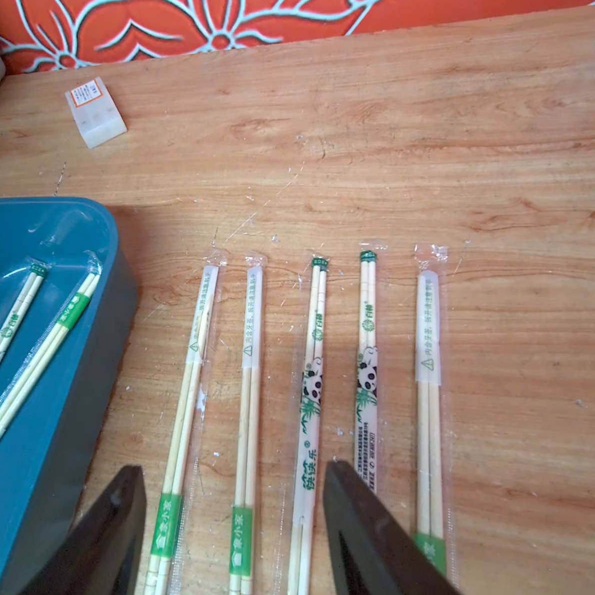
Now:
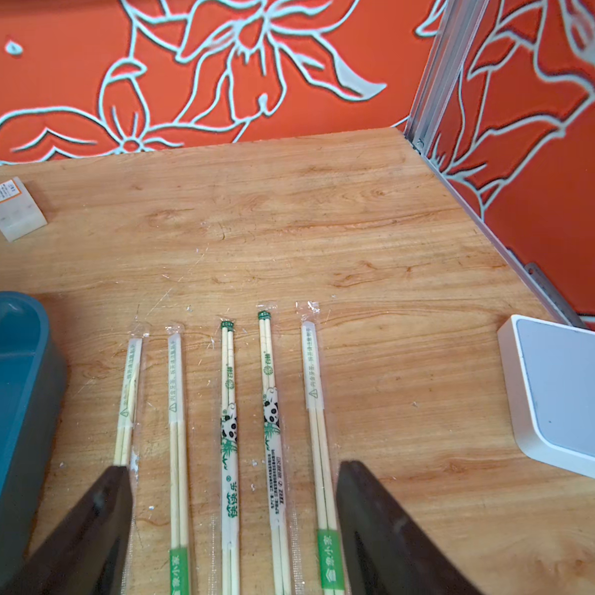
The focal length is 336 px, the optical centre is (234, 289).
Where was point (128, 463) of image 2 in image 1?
[194, 402]
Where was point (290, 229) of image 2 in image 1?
[413, 149]
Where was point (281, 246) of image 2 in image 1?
[399, 170]
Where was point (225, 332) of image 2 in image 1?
[317, 271]
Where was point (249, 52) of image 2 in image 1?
out of view
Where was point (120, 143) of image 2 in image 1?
[209, 38]
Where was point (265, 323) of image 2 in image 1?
[370, 266]
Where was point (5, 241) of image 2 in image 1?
[85, 148]
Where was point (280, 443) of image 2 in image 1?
[376, 416]
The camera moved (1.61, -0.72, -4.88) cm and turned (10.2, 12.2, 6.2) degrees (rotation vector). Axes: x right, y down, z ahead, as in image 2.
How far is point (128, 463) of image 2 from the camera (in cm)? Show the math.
Same point in image 1: (194, 402)
Lens distortion: small, but non-square pixels can throw off triangulation
Estimated depth ≈ 24.0 cm
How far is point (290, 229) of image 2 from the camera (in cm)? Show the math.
Same point in image 1: (413, 149)
Lens distortion: small, but non-square pixels can throw off triangulation
Estimated depth ≈ 39.2 cm
